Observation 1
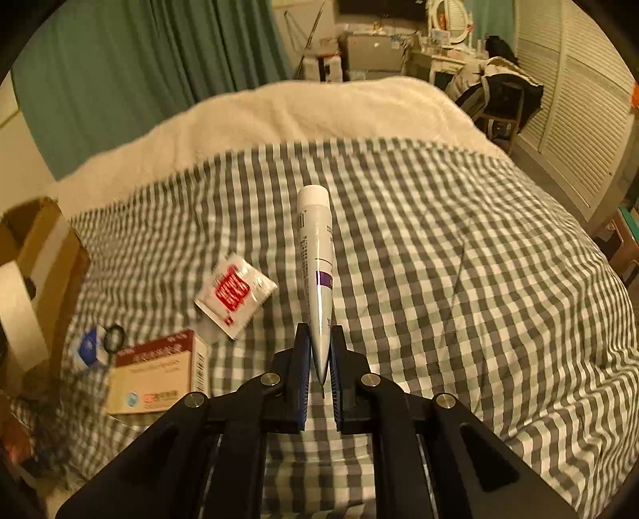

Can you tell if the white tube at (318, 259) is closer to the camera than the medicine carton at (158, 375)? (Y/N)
Y
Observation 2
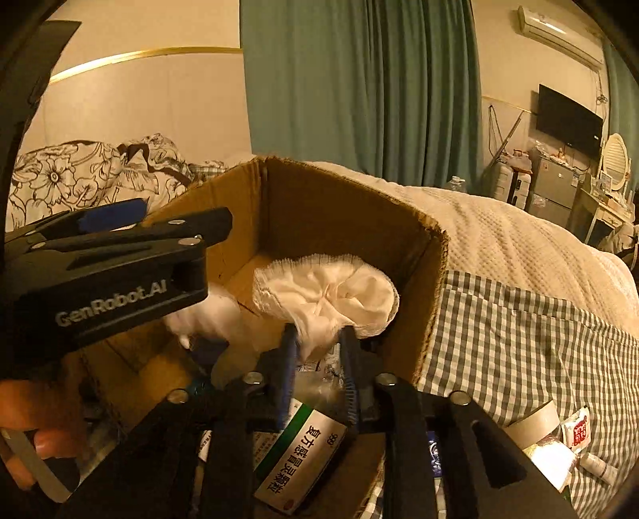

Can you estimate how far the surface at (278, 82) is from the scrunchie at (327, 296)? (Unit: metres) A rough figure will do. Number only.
1.13
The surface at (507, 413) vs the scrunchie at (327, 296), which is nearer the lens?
scrunchie at (327, 296)
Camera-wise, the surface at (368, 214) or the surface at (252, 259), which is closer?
surface at (368, 214)
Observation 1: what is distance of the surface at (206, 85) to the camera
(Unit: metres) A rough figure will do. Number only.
1.61
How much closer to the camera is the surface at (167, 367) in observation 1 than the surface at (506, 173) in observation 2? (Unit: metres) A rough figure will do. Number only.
1.10
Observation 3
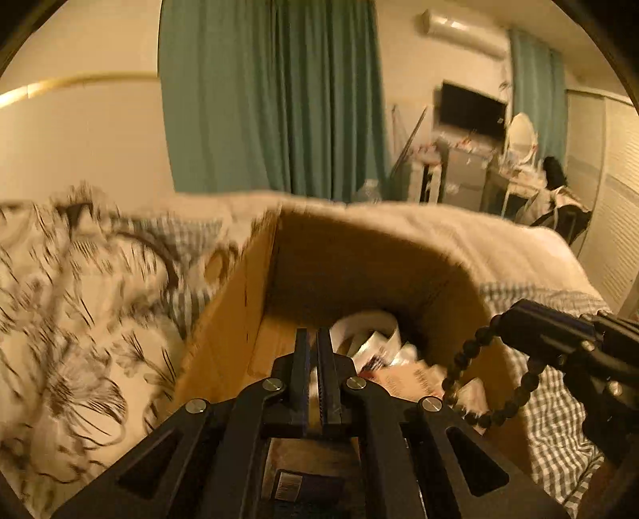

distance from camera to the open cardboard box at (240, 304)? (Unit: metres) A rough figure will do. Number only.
0.19
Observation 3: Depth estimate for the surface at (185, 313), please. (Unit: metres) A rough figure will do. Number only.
0.26
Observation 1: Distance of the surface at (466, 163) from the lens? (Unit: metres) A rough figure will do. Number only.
0.27
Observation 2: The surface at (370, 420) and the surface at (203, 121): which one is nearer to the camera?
surface at (370, 420)
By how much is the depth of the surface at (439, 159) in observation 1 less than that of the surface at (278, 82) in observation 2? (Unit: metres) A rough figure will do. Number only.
0.59
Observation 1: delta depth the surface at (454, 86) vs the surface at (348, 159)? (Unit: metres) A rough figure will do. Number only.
0.74
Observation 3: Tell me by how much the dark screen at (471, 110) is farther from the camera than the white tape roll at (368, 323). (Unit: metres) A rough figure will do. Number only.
1.22
